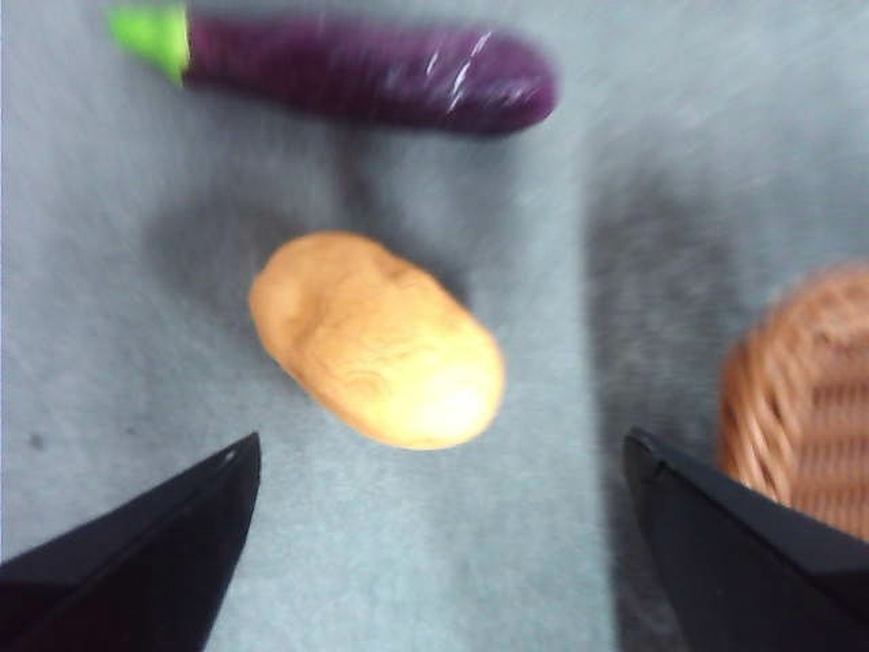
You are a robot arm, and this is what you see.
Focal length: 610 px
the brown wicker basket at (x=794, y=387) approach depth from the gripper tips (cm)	8.5
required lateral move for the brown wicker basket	right
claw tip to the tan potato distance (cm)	8.1
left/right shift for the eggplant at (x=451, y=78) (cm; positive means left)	-0.3
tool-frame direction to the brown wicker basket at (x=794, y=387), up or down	down
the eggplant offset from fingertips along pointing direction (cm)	15.5
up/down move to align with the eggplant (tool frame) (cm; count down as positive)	-7.9
